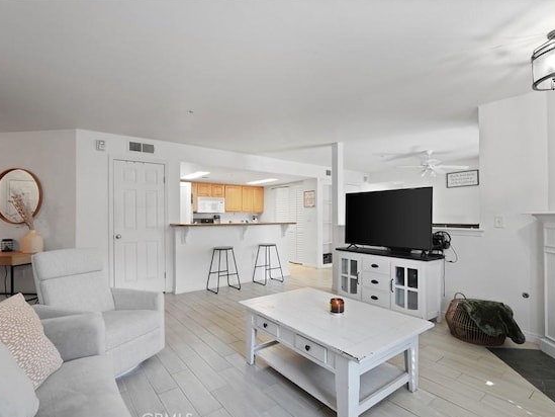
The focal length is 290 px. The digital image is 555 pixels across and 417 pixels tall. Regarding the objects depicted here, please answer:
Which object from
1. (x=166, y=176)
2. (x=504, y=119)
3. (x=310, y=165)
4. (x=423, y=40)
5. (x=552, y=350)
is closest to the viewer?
(x=423, y=40)

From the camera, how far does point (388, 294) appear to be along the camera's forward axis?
11.6 ft

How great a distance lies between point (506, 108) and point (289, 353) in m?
3.18

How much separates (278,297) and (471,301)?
190 centimetres

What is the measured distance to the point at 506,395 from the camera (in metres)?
1.92

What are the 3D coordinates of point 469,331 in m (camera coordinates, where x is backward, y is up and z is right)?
(-2.70, -1.15, 1.80)

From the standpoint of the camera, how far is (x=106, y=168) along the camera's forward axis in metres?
4.21

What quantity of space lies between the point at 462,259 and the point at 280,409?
2.62 metres

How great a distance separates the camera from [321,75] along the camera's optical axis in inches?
98.4

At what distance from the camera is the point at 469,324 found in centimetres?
270

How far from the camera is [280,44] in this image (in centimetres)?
205

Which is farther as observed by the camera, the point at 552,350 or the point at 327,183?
the point at 327,183

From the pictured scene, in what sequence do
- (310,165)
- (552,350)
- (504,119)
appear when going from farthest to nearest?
(310,165), (504,119), (552,350)

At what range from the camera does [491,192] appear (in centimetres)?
302

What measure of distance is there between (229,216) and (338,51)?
660 centimetres

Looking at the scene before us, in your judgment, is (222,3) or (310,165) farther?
(310,165)

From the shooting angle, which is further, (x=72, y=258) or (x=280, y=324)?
(x=72, y=258)

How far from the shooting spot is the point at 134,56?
87.1 inches

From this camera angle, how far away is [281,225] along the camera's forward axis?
584cm

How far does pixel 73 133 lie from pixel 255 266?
3.46 m

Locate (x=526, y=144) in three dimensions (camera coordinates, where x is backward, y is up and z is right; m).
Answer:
(-2.81, 0.62, 2.42)

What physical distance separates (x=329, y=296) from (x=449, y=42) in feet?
7.11

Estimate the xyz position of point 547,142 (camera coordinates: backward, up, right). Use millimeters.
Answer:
(-2676, 613, 2507)
